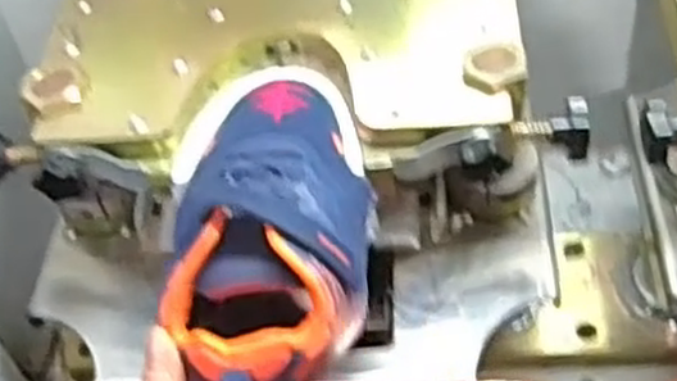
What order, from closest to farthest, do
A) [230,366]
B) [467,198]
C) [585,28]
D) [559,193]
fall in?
[230,366]
[467,198]
[585,28]
[559,193]

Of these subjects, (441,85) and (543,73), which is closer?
(441,85)

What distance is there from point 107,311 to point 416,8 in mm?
281

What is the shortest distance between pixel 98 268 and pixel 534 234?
28.0 centimetres

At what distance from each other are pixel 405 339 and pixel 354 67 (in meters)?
0.16

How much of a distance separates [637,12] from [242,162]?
33.8cm

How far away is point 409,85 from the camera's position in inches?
21.06

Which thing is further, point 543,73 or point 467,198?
point 543,73

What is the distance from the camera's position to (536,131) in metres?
0.53

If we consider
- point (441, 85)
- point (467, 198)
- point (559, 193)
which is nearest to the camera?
point (441, 85)

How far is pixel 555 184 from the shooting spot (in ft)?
2.61

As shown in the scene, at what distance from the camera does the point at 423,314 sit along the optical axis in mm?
556

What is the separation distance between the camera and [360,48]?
21.98 inches

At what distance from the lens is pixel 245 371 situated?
17.25 inches

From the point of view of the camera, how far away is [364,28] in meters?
0.57

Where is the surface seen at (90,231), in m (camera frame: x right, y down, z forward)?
(-0.156, 0.026, 0.616)

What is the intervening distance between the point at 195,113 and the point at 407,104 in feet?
0.42

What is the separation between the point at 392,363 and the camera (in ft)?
1.76

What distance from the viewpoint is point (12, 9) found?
0.71 metres

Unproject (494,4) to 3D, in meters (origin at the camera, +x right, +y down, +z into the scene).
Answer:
(0.092, -0.110, 0.570)

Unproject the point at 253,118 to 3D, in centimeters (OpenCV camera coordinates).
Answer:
(-4.8, -4.1, 55.0)

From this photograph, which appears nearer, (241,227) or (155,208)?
(241,227)

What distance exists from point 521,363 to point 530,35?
243 millimetres
